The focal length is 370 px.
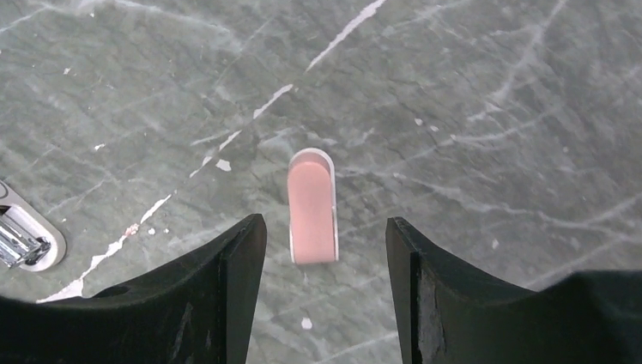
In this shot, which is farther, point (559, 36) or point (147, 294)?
point (559, 36)

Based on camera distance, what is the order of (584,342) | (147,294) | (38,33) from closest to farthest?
(584,342), (147,294), (38,33)

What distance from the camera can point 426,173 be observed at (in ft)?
0.75

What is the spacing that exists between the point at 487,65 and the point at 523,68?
0.02 meters

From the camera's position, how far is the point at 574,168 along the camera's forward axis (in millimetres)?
230

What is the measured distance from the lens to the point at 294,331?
0.24 metres

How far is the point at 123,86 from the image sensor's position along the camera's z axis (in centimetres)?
22.4

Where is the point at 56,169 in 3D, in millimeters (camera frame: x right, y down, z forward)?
(-158, -7, 228)

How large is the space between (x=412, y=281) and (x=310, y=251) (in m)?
0.11

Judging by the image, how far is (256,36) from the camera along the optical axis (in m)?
0.22

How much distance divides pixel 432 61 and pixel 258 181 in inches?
5.07

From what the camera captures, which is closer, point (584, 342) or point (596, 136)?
point (584, 342)

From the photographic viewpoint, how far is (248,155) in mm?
228

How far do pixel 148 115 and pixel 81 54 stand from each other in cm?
5.1

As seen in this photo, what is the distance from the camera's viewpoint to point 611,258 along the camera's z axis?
9.29 inches

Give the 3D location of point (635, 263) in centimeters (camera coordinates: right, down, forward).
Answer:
(21.0, 5.4, 23.6)

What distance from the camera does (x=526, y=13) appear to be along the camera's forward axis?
0.22 m

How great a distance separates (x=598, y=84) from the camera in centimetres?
22.5

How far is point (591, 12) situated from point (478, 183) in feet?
0.42

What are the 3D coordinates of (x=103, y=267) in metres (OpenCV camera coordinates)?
(-0.133, 0.052, 0.234)

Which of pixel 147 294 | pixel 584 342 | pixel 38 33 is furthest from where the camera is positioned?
pixel 38 33

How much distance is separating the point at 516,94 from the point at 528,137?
0.092ft

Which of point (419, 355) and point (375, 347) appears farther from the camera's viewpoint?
point (375, 347)
